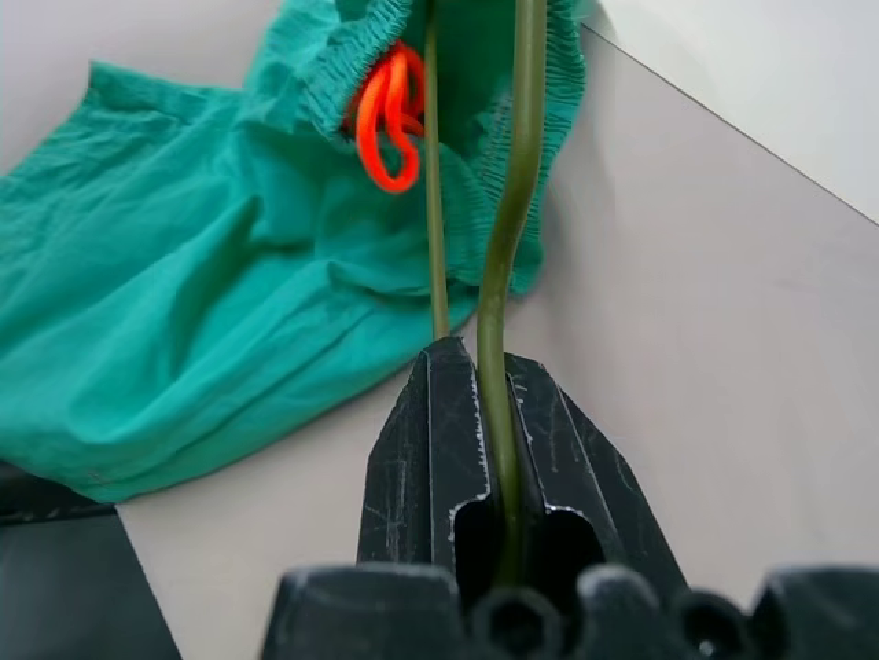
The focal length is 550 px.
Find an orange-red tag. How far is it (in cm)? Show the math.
Location: (392, 116)
Edge pixels: (353, 114), (421, 116)
Span in pixels = √((421 − 353)² + (116 − 114)²) = 68 px
Real span ≈ 2.2 cm
Depth = focal length × real span / span in pixels = 550 × 2.2 / 68 = 17.8 cm
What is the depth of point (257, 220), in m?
0.256
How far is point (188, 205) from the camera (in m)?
0.276
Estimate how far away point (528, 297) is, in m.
0.266
